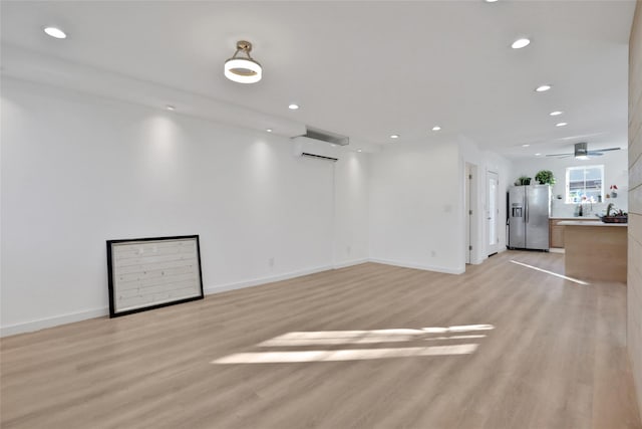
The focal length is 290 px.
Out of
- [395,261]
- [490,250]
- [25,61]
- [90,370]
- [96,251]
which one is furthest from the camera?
[490,250]

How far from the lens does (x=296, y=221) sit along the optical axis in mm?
5602

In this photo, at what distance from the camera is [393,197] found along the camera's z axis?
6820 millimetres

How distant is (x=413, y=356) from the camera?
8.59 ft

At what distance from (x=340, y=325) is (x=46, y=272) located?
3.26 metres

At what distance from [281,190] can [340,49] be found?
2973 millimetres

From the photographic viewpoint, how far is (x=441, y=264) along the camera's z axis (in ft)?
19.9

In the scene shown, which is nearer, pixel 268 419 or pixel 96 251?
pixel 268 419

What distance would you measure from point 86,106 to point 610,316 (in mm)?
6705

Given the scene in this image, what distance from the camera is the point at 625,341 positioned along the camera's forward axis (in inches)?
114

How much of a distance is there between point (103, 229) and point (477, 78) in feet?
15.5

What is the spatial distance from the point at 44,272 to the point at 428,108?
5.22 meters

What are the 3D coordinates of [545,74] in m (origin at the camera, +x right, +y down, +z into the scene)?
(2.46, -1.53, 3.23)

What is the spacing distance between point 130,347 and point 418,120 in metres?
4.96

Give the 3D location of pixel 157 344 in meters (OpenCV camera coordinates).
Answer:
(-1.56, 1.24, 2.83)

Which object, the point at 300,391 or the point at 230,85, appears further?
the point at 230,85

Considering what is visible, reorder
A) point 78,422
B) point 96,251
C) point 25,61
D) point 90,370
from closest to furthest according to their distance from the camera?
1. point 78,422
2. point 90,370
3. point 25,61
4. point 96,251

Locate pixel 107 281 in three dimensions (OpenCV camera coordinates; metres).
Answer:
(-2.59, 0.82, 3.58)

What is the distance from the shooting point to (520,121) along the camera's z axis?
16.2ft

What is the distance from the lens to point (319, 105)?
4.31 m

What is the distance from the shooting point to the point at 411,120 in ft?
16.3

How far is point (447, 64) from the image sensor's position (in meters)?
3.03

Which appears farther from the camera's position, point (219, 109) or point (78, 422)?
point (219, 109)
